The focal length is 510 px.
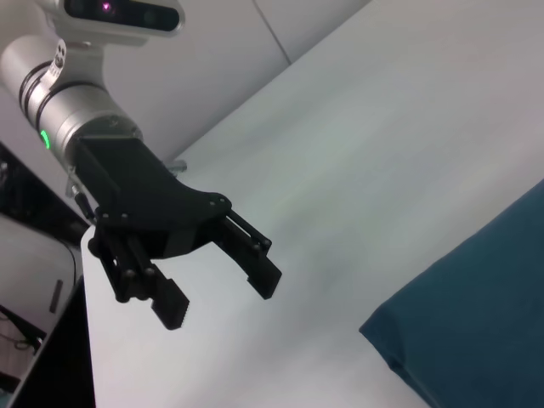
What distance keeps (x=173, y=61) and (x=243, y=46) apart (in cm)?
10.5

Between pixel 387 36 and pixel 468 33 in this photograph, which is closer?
pixel 468 33

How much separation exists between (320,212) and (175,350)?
0.611 ft

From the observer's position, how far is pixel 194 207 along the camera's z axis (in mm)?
289

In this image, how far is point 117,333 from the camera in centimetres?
54.8

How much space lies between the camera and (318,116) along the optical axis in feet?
2.081

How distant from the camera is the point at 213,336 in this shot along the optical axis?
1.506ft

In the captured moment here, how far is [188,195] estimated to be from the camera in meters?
0.297

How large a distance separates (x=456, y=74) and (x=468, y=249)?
240 millimetres

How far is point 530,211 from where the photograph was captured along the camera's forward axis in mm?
361

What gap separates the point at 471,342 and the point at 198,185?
44.4cm

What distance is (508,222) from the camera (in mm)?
365

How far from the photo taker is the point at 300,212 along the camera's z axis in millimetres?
516

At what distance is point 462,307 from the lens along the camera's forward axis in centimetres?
33.9

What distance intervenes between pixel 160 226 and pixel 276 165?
0.348 m

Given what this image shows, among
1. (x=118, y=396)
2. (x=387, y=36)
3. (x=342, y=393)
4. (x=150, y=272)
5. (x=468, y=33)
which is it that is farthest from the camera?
(x=387, y=36)

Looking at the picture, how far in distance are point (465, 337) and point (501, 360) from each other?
0.027 metres

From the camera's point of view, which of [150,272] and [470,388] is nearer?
[150,272]

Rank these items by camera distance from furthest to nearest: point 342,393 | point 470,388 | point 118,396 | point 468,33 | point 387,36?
1. point 387,36
2. point 468,33
3. point 118,396
4. point 342,393
5. point 470,388

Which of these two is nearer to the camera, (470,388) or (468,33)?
(470,388)

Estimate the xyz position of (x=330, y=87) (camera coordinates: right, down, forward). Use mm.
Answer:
(69, -153, 671)

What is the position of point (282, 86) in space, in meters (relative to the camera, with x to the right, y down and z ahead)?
(0.008, -0.177, 0.762)

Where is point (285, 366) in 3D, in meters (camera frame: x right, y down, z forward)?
(0.006, 0.121, 0.389)
